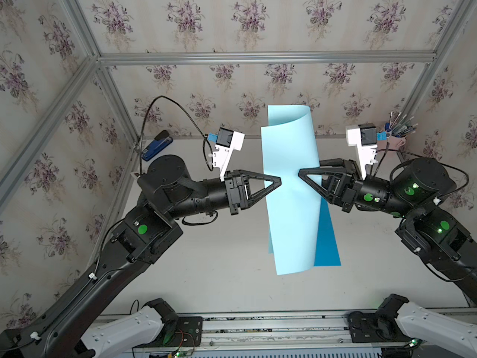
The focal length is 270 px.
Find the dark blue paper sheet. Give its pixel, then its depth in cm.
(327, 252), 89.4 cm
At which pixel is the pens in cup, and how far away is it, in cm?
(399, 126), 113.1 cm
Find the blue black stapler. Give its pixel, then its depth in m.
(163, 140), 1.169 m
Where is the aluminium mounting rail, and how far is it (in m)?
(329, 331), 0.761 m
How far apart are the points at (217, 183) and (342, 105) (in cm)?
86.3
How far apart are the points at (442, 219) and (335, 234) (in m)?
0.510
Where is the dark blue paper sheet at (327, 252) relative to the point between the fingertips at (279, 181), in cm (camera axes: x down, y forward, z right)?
25.9, 39.1, 18.7
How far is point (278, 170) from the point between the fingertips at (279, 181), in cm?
2.0
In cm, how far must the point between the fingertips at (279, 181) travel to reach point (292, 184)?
2.5
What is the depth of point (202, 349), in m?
0.725
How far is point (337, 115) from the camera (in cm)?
120.5
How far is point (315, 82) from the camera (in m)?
1.081
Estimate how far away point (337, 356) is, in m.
0.717
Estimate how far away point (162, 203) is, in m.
0.412
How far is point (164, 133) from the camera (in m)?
1.164
